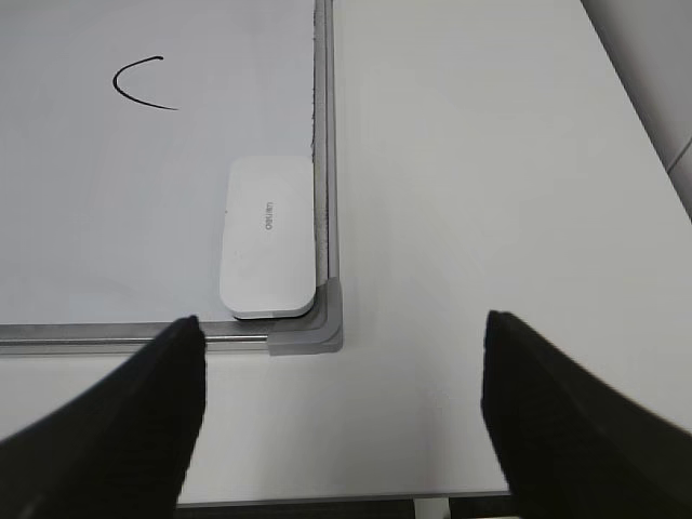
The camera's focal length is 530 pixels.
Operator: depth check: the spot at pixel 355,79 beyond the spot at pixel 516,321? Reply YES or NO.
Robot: YES
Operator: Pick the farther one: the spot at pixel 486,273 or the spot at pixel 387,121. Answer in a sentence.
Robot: Out of the spot at pixel 486,273 and the spot at pixel 387,121, the one further from the camera is the spot at pixel 387,121.
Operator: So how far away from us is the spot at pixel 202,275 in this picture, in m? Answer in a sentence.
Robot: The spot at pixel 202,275 is at a depth of 0.359 m.
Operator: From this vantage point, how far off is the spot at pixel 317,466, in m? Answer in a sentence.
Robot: From the viewpoint of this photo, the spot at pixel 317,466 is 0.295 m away.
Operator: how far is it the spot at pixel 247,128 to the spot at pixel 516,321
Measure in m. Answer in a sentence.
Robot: In the real scene, the spot at pixel 247,128 and the spot at pixel 516,321 are separated by 0.366 m, point to point.
